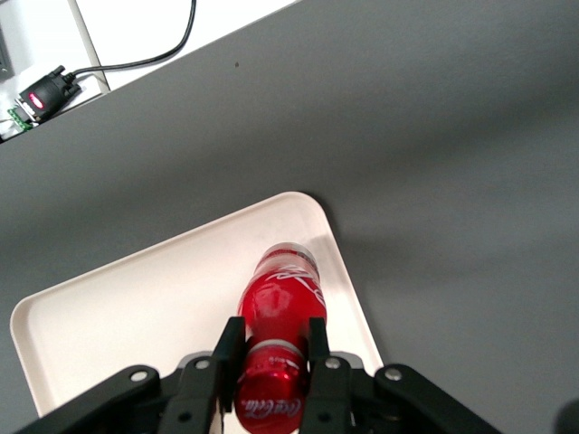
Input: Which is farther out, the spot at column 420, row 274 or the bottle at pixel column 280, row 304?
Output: The spot at column 420, row 274.
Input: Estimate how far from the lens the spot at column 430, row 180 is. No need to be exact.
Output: 33 cm.
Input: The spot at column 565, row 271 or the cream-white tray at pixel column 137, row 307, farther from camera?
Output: The cream-white tray at pixel column 137, row 307.
